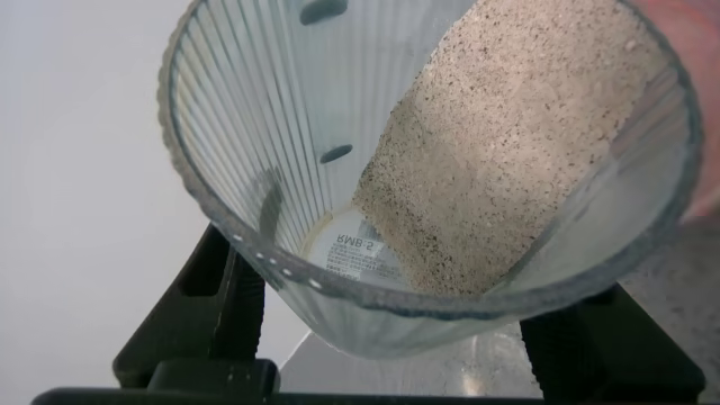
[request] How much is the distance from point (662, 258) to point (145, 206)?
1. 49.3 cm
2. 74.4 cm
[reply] 1
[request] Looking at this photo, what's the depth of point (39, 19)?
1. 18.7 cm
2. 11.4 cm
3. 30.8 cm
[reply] 3
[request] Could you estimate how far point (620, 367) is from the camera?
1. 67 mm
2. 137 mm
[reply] 1
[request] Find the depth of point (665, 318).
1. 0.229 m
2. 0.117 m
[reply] 1
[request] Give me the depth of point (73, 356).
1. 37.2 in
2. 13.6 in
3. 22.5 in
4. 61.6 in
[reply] 3
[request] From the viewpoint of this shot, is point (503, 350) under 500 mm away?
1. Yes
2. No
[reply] 1
